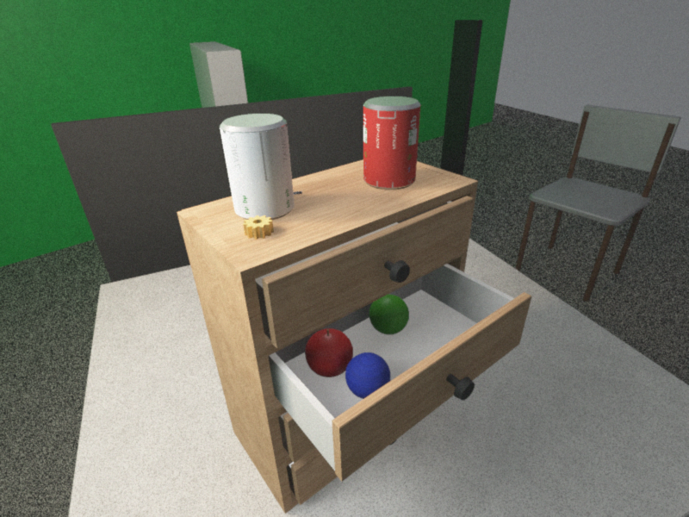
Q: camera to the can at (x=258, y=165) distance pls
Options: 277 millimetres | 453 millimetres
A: 453 millimetres
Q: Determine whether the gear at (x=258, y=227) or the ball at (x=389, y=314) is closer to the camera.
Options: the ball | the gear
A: the gear
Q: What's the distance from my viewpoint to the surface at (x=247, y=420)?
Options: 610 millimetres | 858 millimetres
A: 610 millimetres
